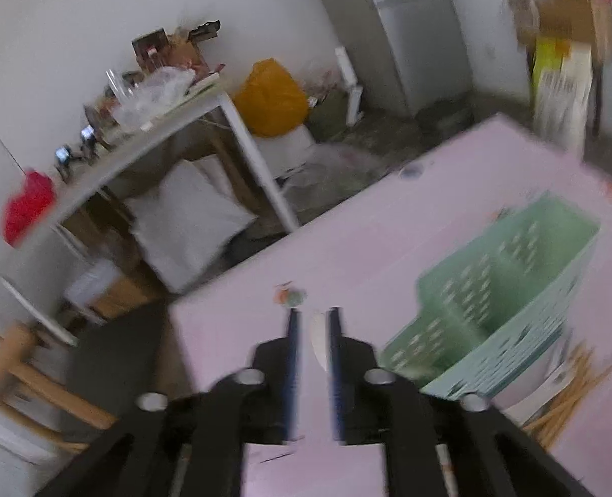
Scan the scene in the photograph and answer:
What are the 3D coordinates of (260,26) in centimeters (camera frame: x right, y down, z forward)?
(-30.9, -143.3, 161.7)

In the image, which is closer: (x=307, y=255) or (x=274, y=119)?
(x=307, y=255)

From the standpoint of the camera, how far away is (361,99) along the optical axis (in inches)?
78.48

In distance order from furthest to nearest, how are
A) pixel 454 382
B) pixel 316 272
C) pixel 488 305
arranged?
1. pixel 316 272
2. pixel 488 305
3. pixel 454 382

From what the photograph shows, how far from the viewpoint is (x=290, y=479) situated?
0.804 ft

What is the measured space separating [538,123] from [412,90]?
2.741 ft

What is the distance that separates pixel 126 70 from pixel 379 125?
1.68 metres

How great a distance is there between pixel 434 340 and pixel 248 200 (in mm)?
1478

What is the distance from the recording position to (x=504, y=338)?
0.15 m

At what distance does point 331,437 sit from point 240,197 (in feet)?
4.61

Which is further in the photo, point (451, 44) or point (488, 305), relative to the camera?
point (451, 44)

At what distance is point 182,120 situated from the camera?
74.6 cm

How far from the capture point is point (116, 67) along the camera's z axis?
57.05 inches

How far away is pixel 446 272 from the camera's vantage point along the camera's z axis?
7.70 inches

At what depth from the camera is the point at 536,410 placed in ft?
0.63

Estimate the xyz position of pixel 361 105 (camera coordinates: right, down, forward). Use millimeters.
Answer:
(392, -1020, 2024)

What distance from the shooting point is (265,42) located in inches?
66.43

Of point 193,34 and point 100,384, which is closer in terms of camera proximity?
point 100,384

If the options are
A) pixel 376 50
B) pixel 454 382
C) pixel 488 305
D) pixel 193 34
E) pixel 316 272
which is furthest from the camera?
pixel 376 50

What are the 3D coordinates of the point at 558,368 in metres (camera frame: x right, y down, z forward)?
(0.243, 0.119, 0.209)

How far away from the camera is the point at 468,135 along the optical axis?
0.54 metres

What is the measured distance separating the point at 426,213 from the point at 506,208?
12.3cm

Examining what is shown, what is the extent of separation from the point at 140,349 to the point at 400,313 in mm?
537
